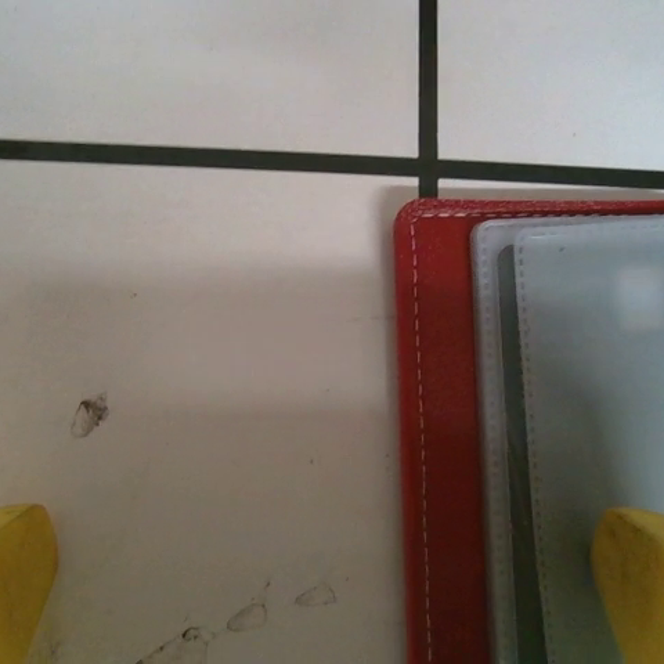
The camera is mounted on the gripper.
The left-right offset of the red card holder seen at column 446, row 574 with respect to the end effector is 22 mm to the right.
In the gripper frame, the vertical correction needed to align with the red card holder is 10 mm down.
